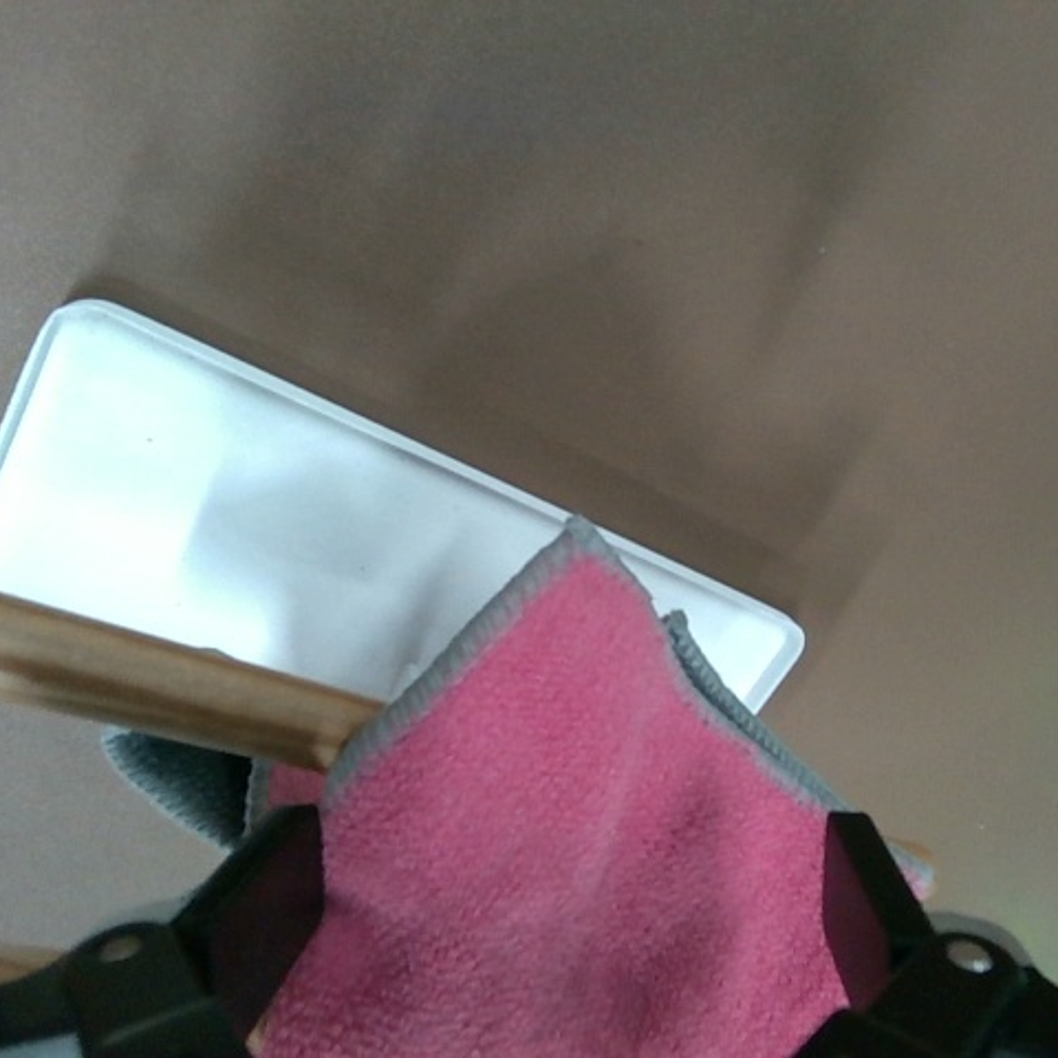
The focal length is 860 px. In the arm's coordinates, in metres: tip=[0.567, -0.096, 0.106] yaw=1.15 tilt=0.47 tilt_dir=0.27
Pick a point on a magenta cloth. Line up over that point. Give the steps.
Magenta cloth: pixel (576, 816)
Where the gripper would land: (573, 857)
Error right in the image ≈ 0.002 m
Error up in the image ≈ 0.005 m
Image right, in the arm's axes = (cos(yaw), sin(yaw)) = (cos(1.15), sin(1.15)) = (0.408, 0.913)
Image up, in the arm's axes = (-sin(yaw), cos(yaw)) = (-0.913, 0.408)
Move = error right * image right + error up * image up = 0.002 * (0.408, 0.913) + 0.005 * (-0.913, 0.408) = (-0.004, 0.004) m
Goal = tip + move = (0.567, -0.096) + (-0.004, 0.004) = (0.563, -0.092) m
Distance to move = sqrt((-0.004)^2 + 0.004^2) = 0.006 m
Already lined up (within 0.02 m)? 0.006 < 0.02, so yes
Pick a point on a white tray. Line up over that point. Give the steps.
White tray: pixel (250, 483)
Where the gripper would land: (573, 857)
Error right in the image ≈ -0.057 m
Error up in the image ≈ 0.046 m
Image right, in the arm's axes = (cos(yaw), sin(yaw)) = (cos(1.15), sin(1.15)) = (0.408, 0.913)
Image up, in the arm's axes = (-sin(yaw), cos(yaw)) = (-0.913, 0.408)
Move = error right * image right + error up * image up = -0.057 * (0.408, 0.913) + 0.046 * (-0.913, 0.408) = (-0.065, -0.033) m
Goal = tip + move = (0.567, -0.096) + (-0.065, -0.033) = (0.502, -0.129) m
Distance to move = sqrt((-0.065)^2 + (-0.033)^2) = 0.073 m
Already lined up (within 0.02 m)? 0.073 >= 0.02, so no
